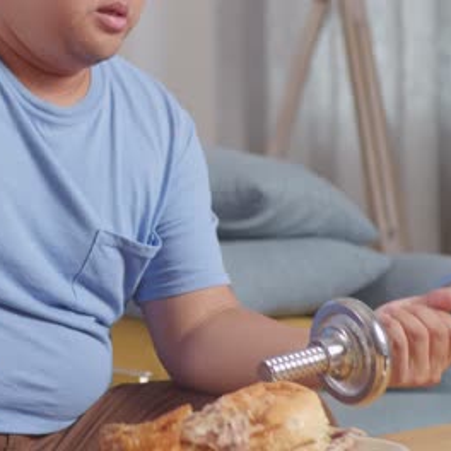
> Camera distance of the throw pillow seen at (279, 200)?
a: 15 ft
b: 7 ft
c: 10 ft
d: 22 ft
c
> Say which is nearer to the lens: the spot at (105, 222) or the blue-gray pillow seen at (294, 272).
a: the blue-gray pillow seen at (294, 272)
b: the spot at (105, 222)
b
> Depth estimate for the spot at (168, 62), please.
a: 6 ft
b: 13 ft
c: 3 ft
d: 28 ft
b
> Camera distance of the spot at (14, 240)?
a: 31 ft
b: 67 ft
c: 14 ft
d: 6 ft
d
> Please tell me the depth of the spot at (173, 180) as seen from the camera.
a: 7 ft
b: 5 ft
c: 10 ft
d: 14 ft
a
